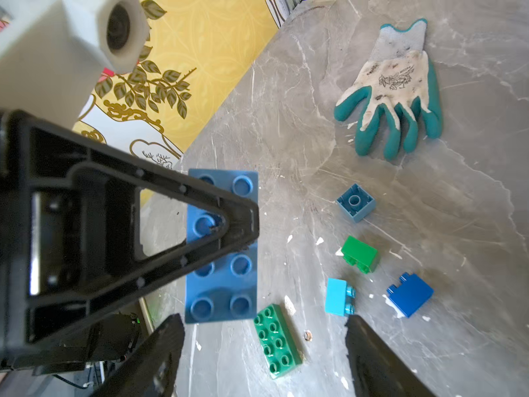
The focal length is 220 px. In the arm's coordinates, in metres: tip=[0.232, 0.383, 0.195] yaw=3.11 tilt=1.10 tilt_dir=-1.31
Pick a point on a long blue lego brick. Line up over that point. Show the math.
Long blue lego brick: at (222, 285)
Going straight down, the gripper lands at: (350, 341)
Gap right in the picture ≈ -0.018 m
Gap up in the picture ≈ 0.016 m
Picture right, in the arm's axes = (cos(yaw), sin(yaw)) = (cos(3.11), sin(3.11)) = (-1.000, 0.032)
Picture up, in the arm's axes = (-sin(yaw), cos(yaw)) = (-0.032, -1.000)
Move = gap right × picture right + gap up × picture up = -0.018 × (-1.000, 0.032) + 0.016 × (-0.032, -1.000) = (0.017, -0.017) m
Target = tip + move = (0.232, 0.383) + (0.017, -0.017) = (0.249, 0.366) m
Distance to move = √(0.017² + (-0.017)²) = 0.024 m
Lined up already (within 0.02 m)? 0.024 ≥ 0.02, so no
